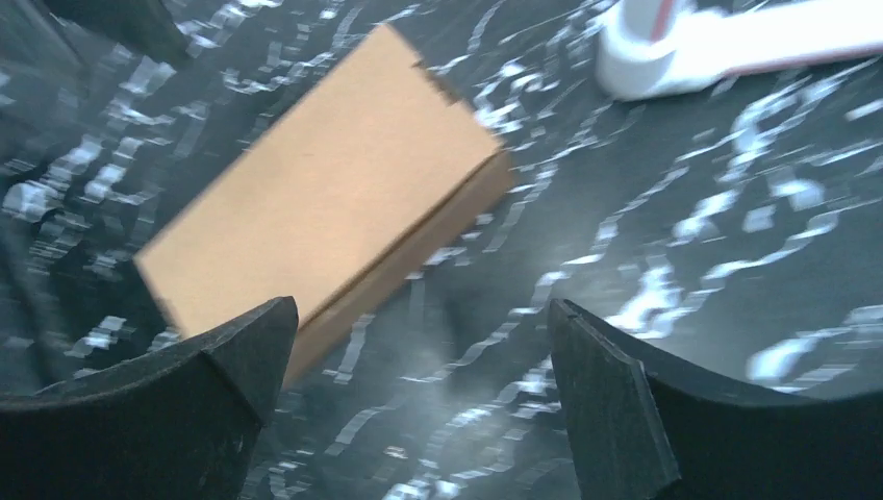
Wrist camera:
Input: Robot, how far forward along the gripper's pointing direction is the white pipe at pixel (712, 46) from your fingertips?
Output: The fingertips would come level with the white pipe at pixel (712, 46) after a forward move of 138 mm.
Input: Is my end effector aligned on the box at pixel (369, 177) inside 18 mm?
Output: No.
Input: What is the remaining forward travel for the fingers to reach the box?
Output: Only counting the approach direction, the box is forward of the fingertip plane by 86 mm.
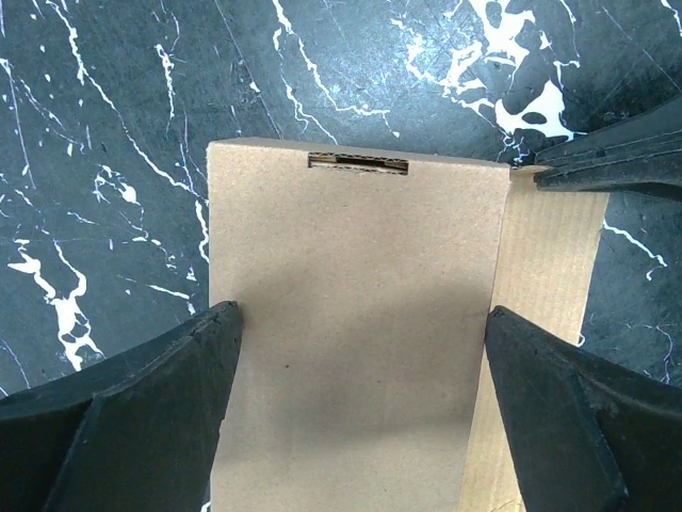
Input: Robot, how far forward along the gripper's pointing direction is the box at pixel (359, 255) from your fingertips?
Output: The fingertips would come level with the box after a forward move of 12 mm.
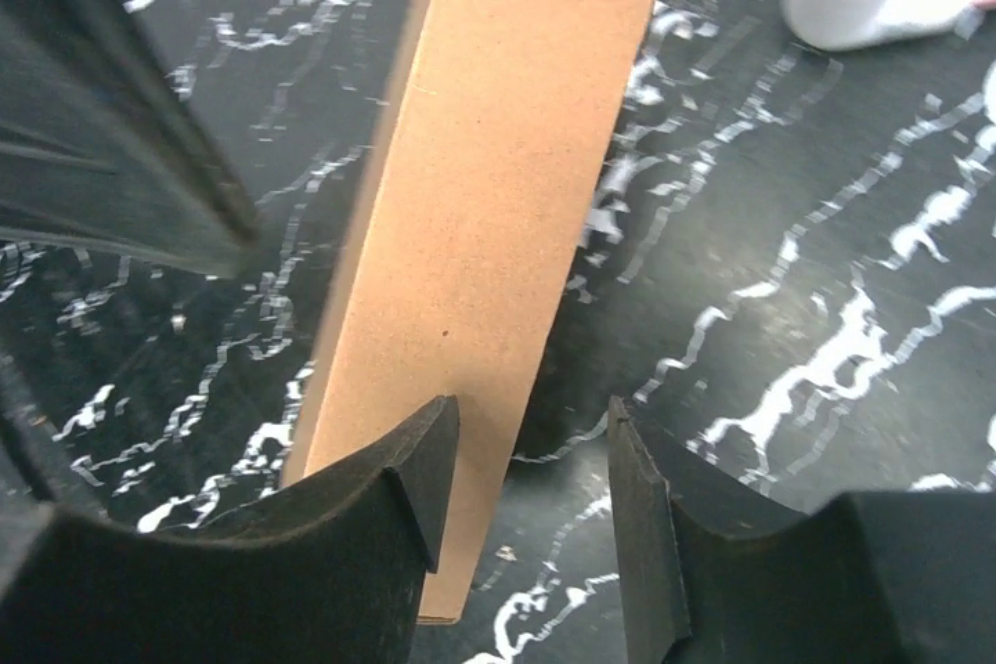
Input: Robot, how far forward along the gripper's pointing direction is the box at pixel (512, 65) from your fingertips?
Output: The fingertips would come level with the box after a forward move of 58 mm.
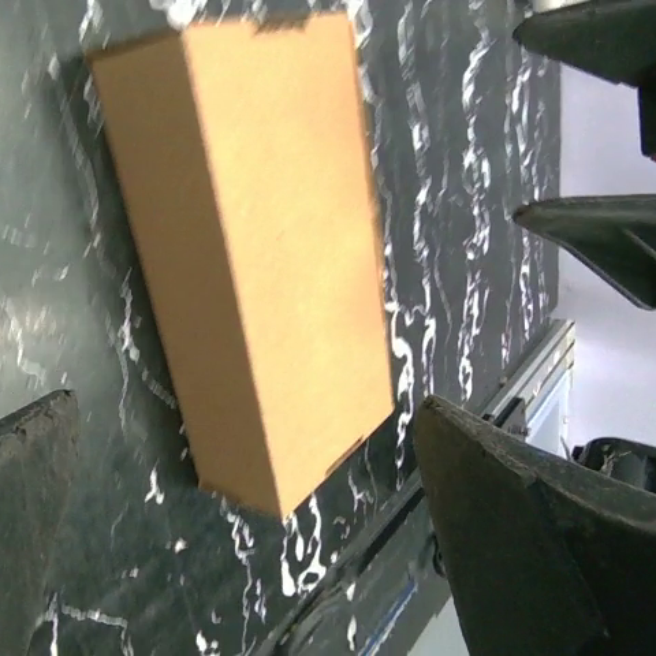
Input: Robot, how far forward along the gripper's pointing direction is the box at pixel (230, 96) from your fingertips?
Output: The fingertips would come level with the box after a forward move of 93 mm.
